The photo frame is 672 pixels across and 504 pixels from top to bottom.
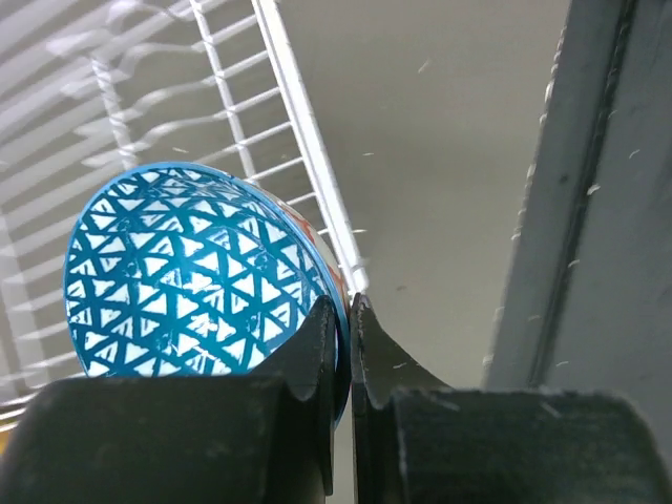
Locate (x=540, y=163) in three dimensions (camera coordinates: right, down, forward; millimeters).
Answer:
(145, -65, 297)

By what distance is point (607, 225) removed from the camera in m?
0.282

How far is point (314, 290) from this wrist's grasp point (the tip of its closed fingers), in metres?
0.016

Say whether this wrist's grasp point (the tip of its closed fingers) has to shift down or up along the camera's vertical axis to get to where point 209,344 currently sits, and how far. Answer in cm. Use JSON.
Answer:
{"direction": "down", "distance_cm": 2.2}

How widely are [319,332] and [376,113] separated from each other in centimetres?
25.6

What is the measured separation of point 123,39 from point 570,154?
1.327 feet

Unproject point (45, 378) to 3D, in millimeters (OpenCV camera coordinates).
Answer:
(-313, 133, 428)

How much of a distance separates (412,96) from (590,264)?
0.588 ft

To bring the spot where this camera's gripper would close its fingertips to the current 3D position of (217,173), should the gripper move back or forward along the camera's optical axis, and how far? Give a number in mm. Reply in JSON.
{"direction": "back", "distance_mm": 21}

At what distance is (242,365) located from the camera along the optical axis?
0.588ft

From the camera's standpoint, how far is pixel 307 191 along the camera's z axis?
13.39 inches

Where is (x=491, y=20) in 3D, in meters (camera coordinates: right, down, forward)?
(0.111, -0.171, 0.299)

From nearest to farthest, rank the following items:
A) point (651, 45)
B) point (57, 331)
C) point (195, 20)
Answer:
point (651, 45)
point (195, 20)
point (57, 331)

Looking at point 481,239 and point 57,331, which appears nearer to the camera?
point 481,239

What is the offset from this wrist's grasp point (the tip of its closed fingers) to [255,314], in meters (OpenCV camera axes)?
(-0.038, 0.007, 0.027)

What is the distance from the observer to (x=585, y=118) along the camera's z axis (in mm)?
289

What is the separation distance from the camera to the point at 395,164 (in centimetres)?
32.2

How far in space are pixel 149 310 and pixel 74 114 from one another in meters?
0.333

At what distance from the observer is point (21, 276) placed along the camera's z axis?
431 mm

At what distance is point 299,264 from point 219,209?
0.037 metres

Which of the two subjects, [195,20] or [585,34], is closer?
[585,34]

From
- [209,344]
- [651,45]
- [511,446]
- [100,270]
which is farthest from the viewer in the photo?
[651,45]

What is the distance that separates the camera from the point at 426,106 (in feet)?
1.029

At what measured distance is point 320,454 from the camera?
0.063m

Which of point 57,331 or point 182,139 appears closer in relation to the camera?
point 182,139

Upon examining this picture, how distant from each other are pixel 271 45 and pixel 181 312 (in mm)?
258

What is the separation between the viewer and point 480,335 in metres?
0.311
